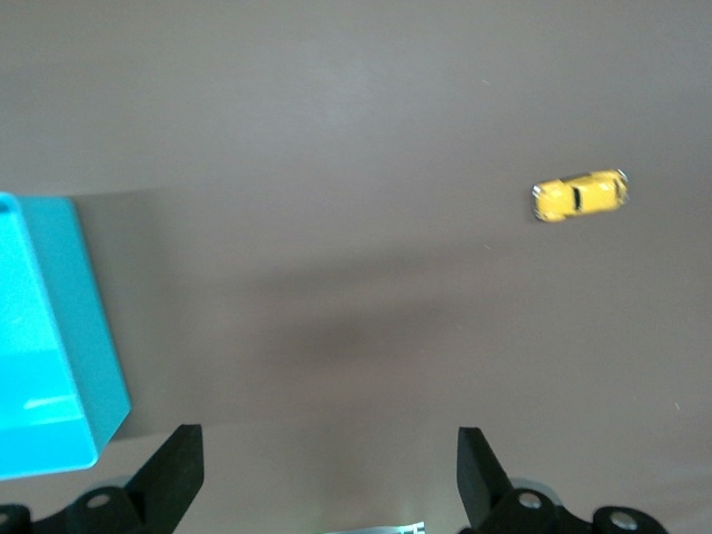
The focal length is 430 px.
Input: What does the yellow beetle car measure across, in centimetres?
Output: 4.7 cm
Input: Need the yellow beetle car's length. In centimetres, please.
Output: 11.4 cm
